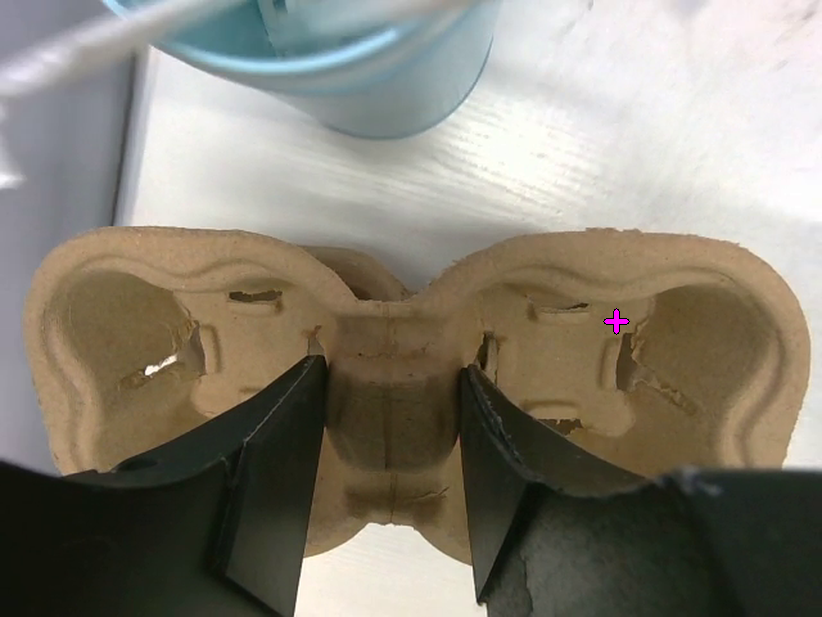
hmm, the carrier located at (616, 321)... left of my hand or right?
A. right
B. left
A
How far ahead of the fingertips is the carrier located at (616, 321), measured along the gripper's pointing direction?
21mm
